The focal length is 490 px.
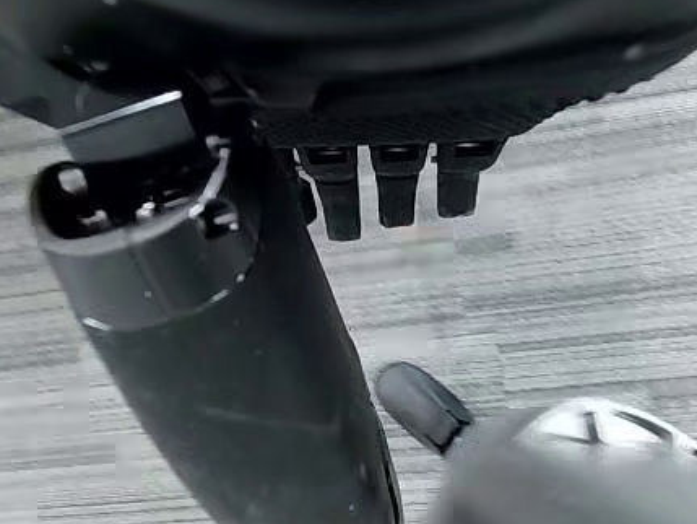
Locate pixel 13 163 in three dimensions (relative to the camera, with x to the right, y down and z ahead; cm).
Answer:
(-49.0, -14.4, 72.2)

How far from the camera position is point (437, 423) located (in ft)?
1.912

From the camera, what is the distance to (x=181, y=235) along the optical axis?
6.5cm

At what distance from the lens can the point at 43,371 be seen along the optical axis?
2.244ft

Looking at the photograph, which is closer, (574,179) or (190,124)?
(190,124)

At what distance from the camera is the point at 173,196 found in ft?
0.215

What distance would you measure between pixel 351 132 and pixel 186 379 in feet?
0.154

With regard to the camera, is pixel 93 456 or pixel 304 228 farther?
pixel 93 456

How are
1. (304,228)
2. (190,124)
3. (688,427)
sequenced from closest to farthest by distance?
(190,124)
(304,228)
(688,427)

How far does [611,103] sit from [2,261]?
85.4 centimetres

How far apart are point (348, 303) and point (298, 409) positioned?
54.2cm

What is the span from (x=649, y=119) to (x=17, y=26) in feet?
2.283

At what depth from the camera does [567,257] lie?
0.594m

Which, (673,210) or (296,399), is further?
(673,210)

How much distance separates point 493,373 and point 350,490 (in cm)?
52.5

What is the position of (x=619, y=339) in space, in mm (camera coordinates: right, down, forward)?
(319, 91, 576)

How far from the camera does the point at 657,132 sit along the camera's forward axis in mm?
600

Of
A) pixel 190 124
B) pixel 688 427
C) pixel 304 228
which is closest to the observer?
pixel 190 124

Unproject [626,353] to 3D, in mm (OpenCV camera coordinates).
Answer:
(325, 108, 574)

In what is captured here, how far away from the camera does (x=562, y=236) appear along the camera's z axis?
0.598 metres

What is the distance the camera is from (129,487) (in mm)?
652

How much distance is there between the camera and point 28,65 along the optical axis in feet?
0.203

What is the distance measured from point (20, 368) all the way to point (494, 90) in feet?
2.655
